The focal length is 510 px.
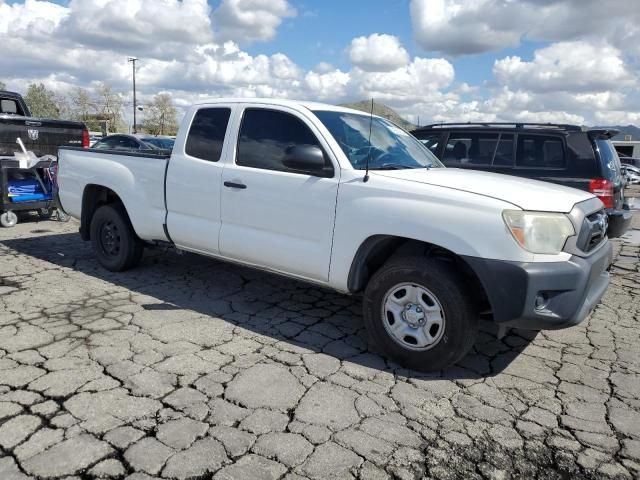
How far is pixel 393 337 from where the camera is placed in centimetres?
367

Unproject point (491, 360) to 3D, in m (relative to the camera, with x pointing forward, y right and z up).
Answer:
(3.92, 1.32, -0.93)

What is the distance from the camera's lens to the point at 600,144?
6.46 metres

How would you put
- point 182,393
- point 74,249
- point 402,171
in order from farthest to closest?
point 74,249, point 402,171, point 182,393

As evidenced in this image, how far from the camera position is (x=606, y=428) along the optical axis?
9.85ft

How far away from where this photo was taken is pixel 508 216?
319 cm

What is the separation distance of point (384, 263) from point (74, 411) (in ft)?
7.53

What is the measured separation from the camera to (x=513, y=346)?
4195mm

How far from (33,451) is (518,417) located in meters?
2.71

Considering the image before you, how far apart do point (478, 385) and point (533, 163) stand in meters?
4.39

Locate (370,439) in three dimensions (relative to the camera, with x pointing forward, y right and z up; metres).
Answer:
(2.81, 0.28, -1.10)

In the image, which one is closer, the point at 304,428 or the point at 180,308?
the point at 304,428

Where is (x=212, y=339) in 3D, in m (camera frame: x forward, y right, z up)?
(4.07, -0.86, -0.80)

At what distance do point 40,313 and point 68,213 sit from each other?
211 cm

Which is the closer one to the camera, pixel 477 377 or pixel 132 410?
pixel 132 410

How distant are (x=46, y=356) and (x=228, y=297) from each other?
1.82 m

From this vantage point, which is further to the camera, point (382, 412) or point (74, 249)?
point (74, 249)

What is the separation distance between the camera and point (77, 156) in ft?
19.7

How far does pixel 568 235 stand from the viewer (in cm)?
327

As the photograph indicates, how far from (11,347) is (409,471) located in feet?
10.0

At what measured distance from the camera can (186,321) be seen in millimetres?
4438

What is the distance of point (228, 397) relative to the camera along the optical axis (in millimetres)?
3186

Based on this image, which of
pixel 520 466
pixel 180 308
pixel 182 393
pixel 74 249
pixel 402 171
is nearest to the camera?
pixel 520 466
